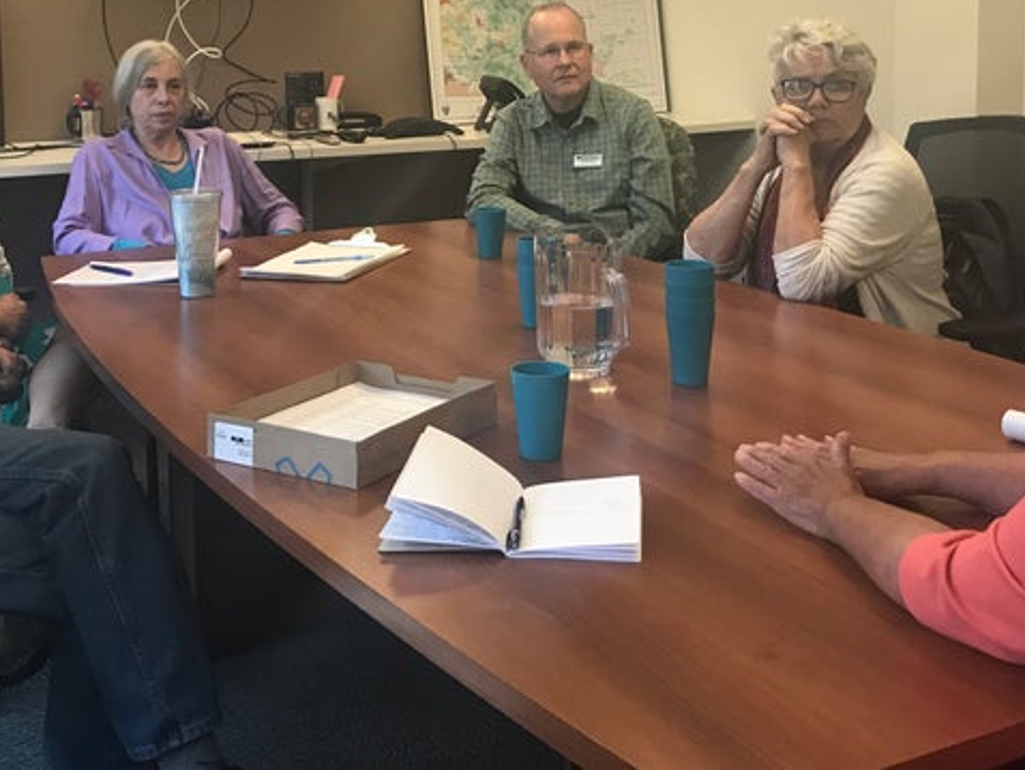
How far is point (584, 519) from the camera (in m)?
1.260
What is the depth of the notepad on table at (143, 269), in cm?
264.8
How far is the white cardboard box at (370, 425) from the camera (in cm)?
146.6
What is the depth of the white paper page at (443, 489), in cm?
126.1
